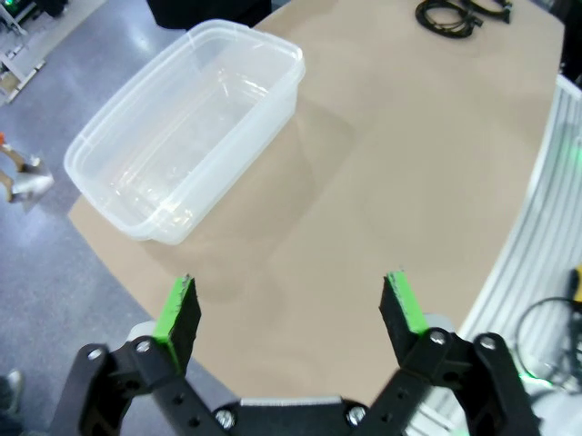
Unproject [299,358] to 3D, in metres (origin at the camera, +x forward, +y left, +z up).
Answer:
(0.382, -0.011, -0.166)

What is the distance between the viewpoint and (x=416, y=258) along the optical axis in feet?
1.35

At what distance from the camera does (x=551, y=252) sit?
53.0 centimetres

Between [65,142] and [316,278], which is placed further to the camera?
[65,142]

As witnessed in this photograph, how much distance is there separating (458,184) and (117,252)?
0.52 m

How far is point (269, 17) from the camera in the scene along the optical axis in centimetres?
60.3

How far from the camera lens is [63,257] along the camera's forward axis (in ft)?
4.73

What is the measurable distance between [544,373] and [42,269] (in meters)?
2.09

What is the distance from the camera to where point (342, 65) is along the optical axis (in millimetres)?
535

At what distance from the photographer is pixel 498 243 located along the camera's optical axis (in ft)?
1.34

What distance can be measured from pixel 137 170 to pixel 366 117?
0.37m

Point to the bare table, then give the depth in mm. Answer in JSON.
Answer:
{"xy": [382, 163], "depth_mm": 462}

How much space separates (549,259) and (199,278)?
661mm

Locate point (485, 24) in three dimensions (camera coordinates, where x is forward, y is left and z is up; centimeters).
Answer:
(57.0, -45.1, 46.1)

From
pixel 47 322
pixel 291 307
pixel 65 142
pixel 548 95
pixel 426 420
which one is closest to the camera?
pixel 291 307

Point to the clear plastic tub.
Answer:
(241, 154)

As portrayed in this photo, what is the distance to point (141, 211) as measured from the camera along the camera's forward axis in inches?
18.02

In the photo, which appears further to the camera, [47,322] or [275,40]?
[47,322]

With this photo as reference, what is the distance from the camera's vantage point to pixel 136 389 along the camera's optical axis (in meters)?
0.09
